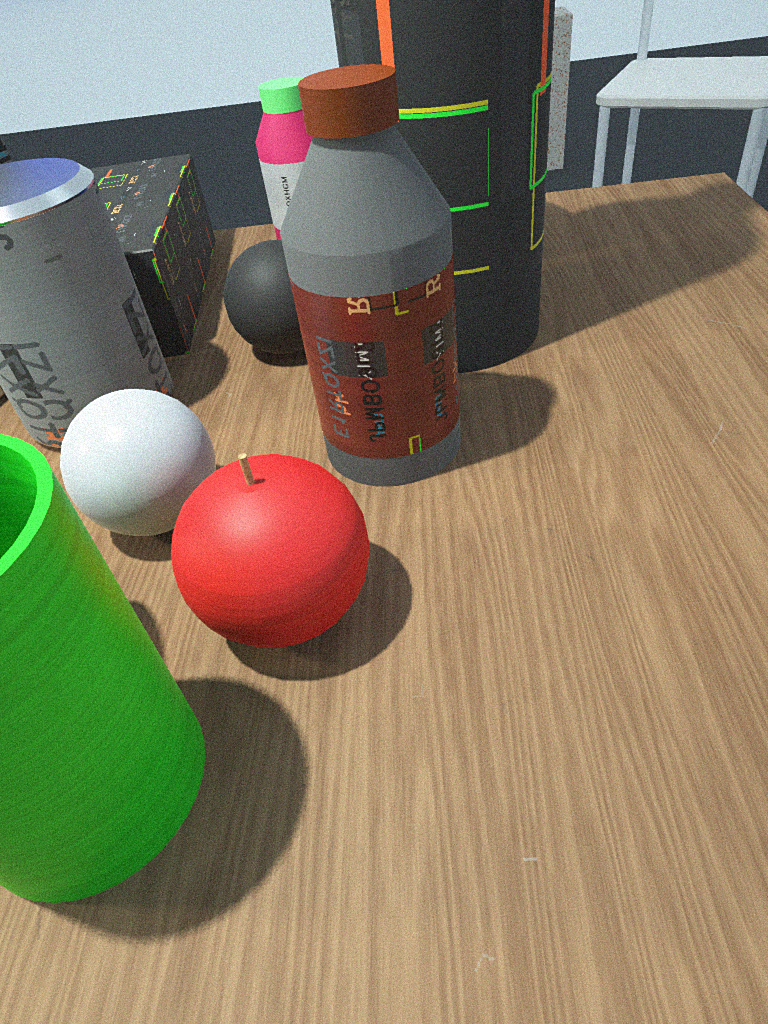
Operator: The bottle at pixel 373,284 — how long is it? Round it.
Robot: It's 0.15 metres long.
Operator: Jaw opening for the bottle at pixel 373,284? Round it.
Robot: Just about 0.06 metres.
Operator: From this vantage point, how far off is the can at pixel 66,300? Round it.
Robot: Roughly 0.28 metres.
